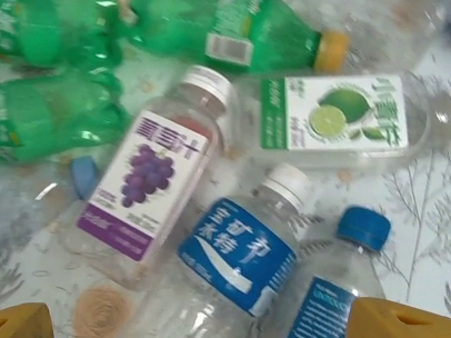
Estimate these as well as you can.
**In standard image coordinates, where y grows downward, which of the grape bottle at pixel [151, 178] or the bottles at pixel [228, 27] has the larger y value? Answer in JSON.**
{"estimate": "the grape bottle"}

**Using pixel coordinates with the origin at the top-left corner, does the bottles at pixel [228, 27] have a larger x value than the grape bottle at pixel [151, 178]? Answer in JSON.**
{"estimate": "yes"}

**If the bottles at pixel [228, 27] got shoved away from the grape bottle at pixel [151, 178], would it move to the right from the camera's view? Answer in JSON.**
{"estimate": "yes"}

